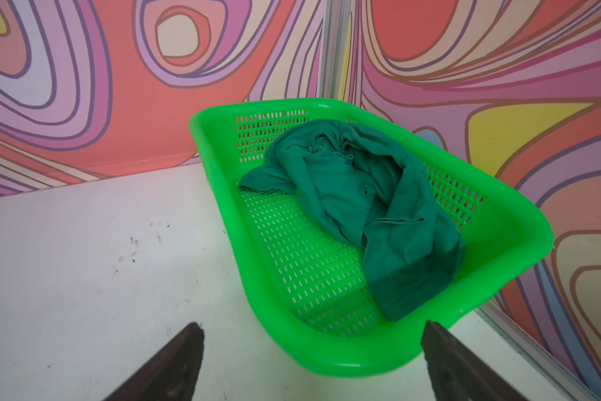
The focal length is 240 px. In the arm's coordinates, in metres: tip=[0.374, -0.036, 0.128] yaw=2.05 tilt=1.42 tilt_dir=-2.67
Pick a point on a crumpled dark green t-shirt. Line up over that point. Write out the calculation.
Crumpled dark green t-shirt: pixel (369, 203)
Going straight down, the gripper lands at: (304, 367)
Offset right in the image: about 0.079 m
Offset up in the image: about 0.183 m
Image right, in the arm's axes = (cos(yaw), sin(yaw)) = (cos(2.05), sin(2.05)) = (-0.461, 0.887)
Image up, in the arm's axes = (-sin(yaw), cos(yaw)) = (-0.887, -0.461)
Move = offset right * image right + offset up * image up = 0.079 * (-0.461, 0.887) + 0.183 * (-0.887, -0.461) = (-0.199, -0.014) m
Goal = tip + move = (0.374, -0.036) + (-0.199, -0.014) = (0.175, -0.050) m
Distance to move = sqrt((-0.199)^2 + (-0.014)^2) = 0.199 m
Lined up before moving (within 0.02 m)? 0.199 >= 0.02, so no
